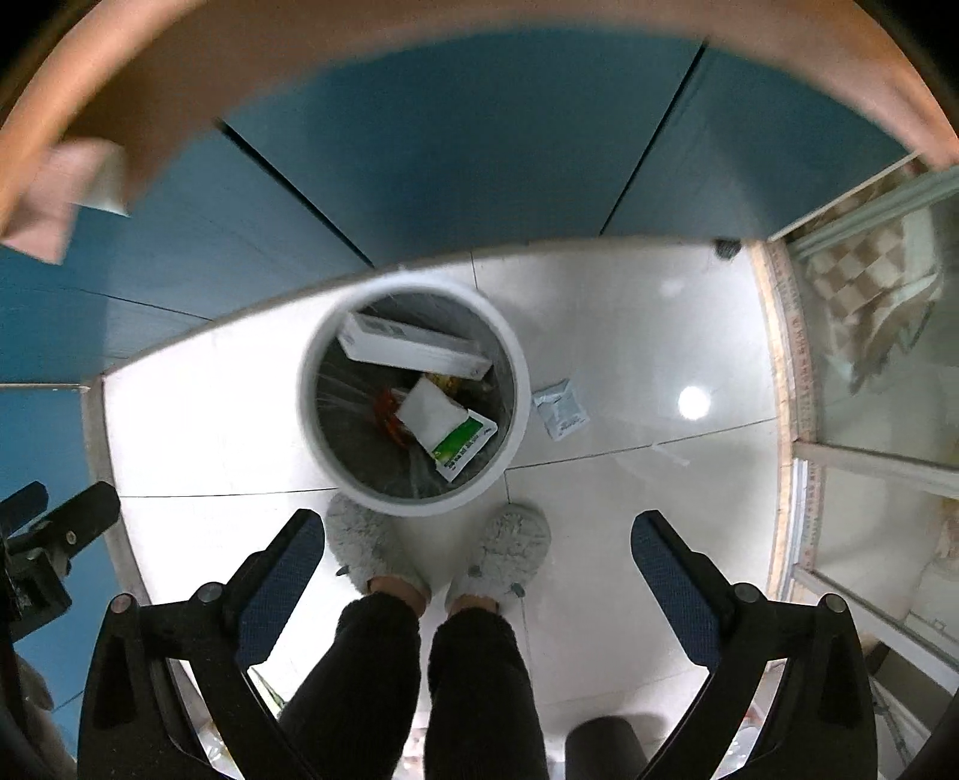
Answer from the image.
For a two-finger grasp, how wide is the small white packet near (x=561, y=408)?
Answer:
Something like 60 millimetres.
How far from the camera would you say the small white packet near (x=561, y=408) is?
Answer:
The depth is 529 millimetres.
